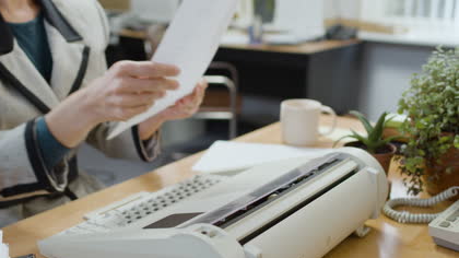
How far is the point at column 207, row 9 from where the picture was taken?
It's roughly 4.1 feet from the lens.
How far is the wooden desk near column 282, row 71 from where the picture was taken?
It's roughly 12.2 feet from the lens.
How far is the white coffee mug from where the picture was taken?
It's roughly 5.5 feet from the lens.
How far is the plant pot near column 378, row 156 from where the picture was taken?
It's roughly 4.6 feet from the lens.
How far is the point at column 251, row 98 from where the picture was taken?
It's roughly 13.2 feet from the lens.
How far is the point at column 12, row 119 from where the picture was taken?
It's roughly 5.0 feet from the lens.
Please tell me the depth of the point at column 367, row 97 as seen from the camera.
Around 12.2 feet.
